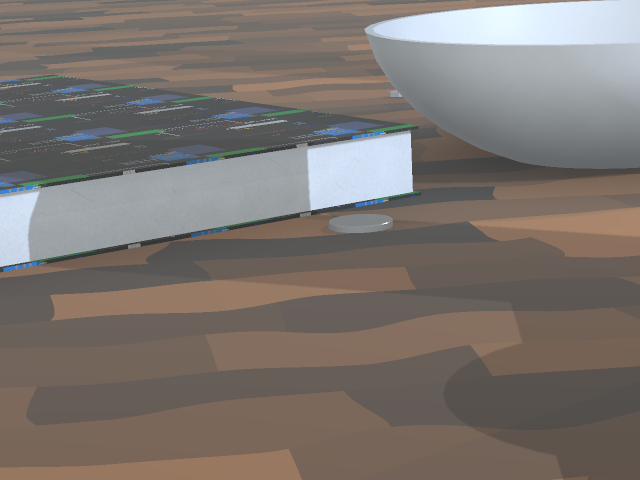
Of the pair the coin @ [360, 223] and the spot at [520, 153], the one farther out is the spot at [520, 153].
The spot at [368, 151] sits 52 cm from the camera.
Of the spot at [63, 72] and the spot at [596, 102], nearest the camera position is the spot at [596, 102].
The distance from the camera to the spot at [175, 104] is 61 cm.
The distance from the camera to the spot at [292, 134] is 52 cm.
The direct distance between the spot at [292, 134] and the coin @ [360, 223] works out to 5 cm.
